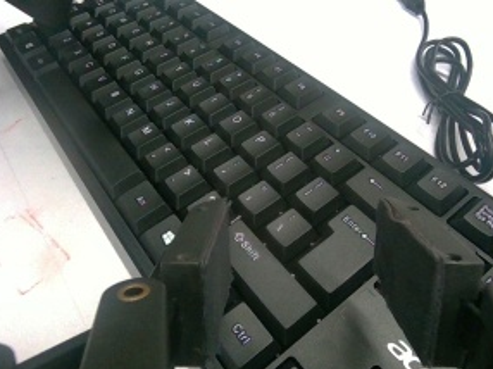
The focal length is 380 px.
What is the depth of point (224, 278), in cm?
9.2
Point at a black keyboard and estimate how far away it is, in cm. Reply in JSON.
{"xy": [190, 119], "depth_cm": 18.3}
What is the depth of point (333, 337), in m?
0.123
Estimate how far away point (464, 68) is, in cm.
21.6
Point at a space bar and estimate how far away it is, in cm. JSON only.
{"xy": [116, 171], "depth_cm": 16.8}
